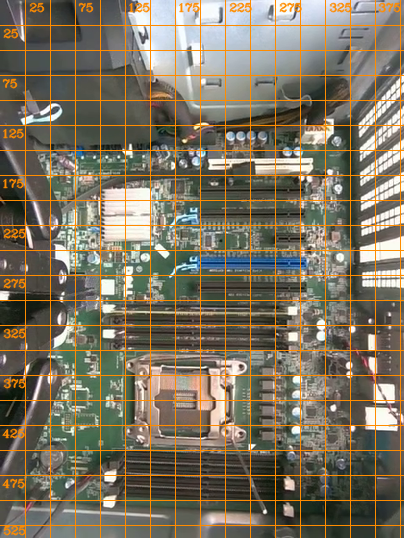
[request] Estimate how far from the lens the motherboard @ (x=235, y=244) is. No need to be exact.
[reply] 11 in.
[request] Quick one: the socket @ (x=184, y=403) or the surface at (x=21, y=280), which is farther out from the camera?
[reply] The socket @ (x=184, y=403).
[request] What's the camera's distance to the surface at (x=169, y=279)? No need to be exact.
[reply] 11 in.
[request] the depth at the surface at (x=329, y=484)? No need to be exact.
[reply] 11 in.
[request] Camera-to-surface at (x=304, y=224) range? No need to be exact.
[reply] 11 in.
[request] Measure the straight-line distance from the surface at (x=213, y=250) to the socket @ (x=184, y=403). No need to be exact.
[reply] 5 in.
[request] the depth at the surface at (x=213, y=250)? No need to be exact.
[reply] 11 in.
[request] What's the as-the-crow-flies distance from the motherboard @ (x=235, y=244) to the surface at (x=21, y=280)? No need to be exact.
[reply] 9 in.
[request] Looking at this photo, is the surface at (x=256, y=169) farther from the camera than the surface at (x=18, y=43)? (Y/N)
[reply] Y.
